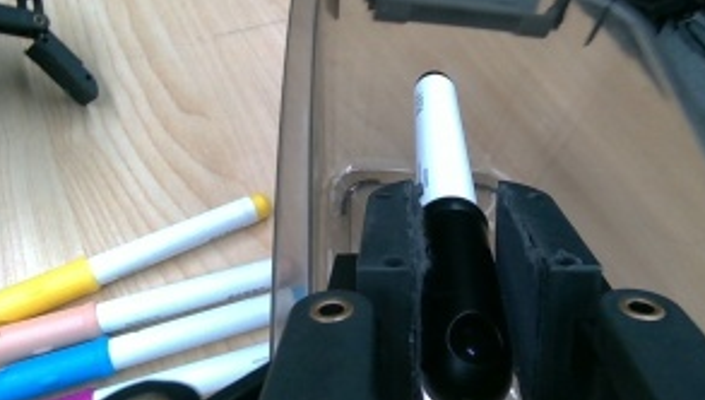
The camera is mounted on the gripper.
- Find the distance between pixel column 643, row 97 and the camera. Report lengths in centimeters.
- 22cm
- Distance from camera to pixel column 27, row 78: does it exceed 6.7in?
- yes
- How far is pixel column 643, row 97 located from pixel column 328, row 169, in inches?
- 7in
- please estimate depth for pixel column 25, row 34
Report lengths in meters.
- 0.30m
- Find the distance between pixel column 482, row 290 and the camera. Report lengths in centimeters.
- 9cm
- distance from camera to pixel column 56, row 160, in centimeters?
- 31cm
